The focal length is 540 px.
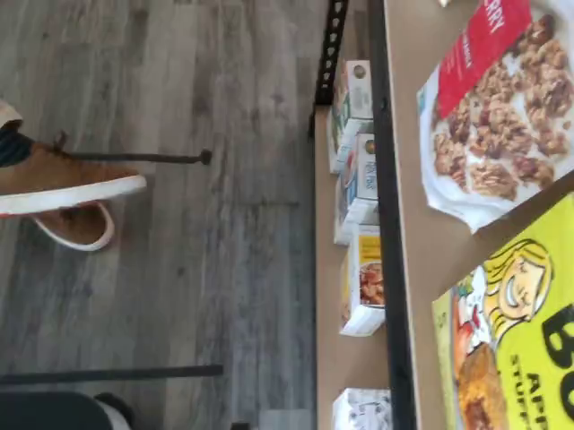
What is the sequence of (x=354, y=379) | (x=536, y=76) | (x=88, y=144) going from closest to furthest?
(x=536, y=76) < (x=354, y=379) < (x=88, y=144)

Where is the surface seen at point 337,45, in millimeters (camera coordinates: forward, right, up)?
(1033, 82, 342)

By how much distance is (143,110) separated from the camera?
1265 millimetres

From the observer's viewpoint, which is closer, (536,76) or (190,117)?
(536,76)

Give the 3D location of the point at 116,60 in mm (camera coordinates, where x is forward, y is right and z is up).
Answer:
(1322, -434, 399)

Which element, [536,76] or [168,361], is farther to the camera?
[168,361]

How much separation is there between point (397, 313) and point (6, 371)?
35.33 inches

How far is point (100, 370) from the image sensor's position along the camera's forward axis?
3.321 ft

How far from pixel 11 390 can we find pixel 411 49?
935 mm

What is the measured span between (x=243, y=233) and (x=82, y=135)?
437mm

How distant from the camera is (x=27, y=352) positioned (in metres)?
1.019

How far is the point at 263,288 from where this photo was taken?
1.096 metres

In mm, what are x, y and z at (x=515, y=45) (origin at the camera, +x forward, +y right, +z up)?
(283, 115, 93)

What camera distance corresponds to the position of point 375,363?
981mm

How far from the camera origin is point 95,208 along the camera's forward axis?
110.6 cm

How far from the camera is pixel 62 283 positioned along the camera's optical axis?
1078 millimetres

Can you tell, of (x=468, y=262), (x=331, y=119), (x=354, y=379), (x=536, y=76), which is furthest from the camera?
(x=331, y=119)

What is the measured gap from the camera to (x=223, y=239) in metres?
1.136

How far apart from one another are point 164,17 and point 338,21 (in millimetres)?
601

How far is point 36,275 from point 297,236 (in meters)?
0.529

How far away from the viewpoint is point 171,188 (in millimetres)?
1180

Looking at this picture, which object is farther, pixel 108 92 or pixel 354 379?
pixel 108 92

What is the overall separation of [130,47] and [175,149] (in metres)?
0.321
